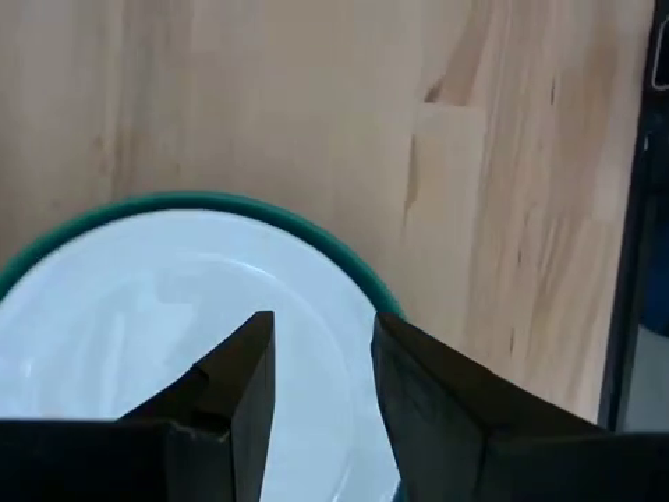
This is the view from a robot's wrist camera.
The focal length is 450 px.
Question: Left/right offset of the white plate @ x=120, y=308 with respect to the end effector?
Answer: 8.6 centimeters to the left

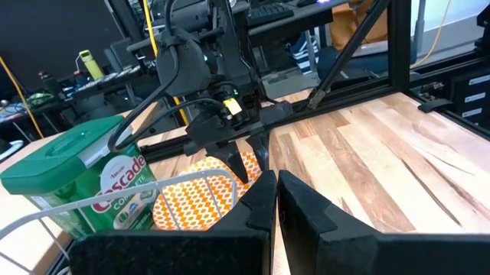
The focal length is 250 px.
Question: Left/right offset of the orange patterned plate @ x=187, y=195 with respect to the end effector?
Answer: 11.7 centimeters to the left

